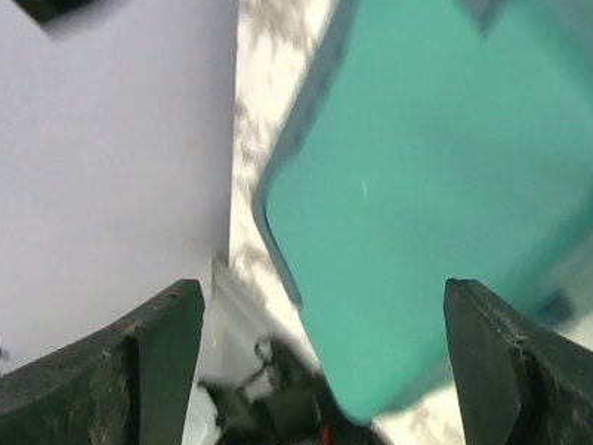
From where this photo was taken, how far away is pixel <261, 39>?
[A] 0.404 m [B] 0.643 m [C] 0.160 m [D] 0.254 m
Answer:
[B] 0.643 m
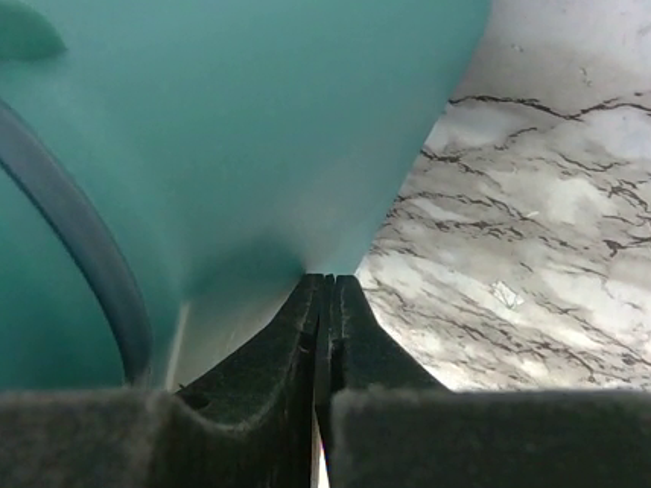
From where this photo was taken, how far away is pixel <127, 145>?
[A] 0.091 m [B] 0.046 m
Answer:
[A] 0.091 m
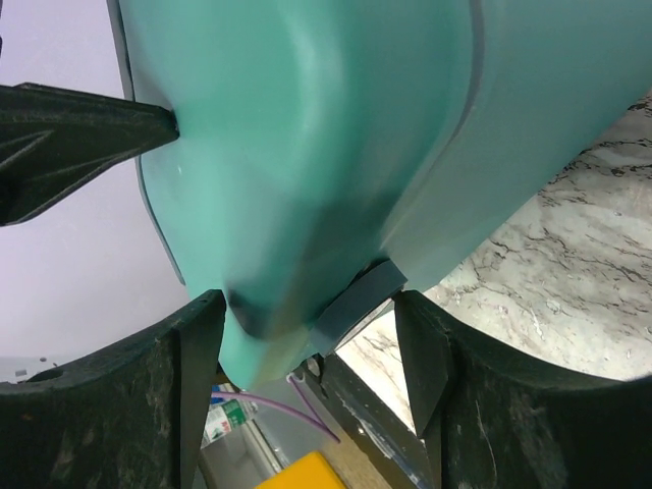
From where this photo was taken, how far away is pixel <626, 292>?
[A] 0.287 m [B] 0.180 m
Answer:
[B] 0.180 m
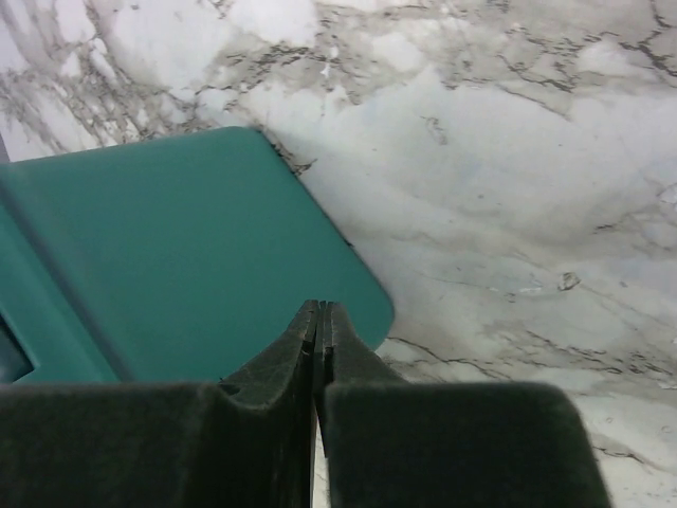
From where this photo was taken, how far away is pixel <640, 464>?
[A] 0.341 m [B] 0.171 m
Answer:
[B] 0.171 m
